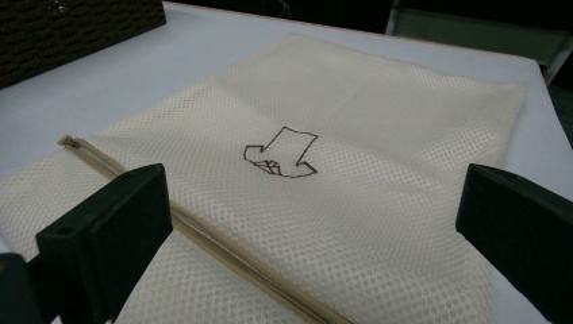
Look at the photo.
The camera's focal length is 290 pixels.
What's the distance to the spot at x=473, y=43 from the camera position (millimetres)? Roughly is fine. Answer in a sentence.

The camera sees the spot at x=473, y=43 at a depth of 1383mm.

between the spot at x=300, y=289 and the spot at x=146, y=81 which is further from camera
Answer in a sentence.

When the spot at x=300, y=289 and the spot at x=146, y=81 are compared by camera distance, the farther is the spot at x=146, y=81.

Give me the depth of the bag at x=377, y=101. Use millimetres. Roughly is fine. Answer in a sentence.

The scene depth at the bag at x=377, y=101 is 294mm.

